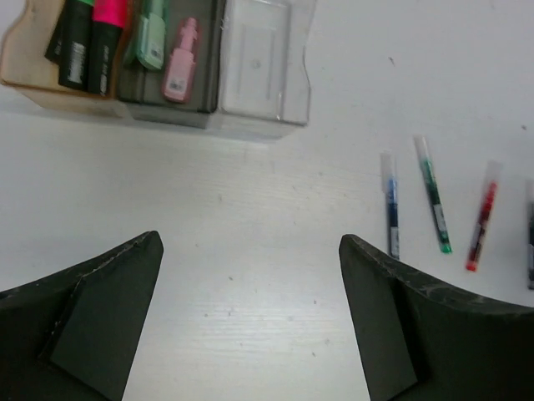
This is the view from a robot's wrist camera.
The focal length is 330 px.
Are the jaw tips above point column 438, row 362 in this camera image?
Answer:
Yes.
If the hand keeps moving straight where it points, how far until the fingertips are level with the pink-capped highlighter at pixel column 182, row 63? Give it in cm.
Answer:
21.9 cm.
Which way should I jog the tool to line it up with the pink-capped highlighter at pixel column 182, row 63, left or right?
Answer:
Left.
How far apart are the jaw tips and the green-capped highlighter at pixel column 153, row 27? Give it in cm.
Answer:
25.5 cm.
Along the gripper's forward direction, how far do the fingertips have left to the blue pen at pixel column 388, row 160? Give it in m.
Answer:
0.195 m.
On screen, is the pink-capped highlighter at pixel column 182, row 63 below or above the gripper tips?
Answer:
Above.
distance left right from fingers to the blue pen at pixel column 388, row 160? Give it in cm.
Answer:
Right 15.1 cm.
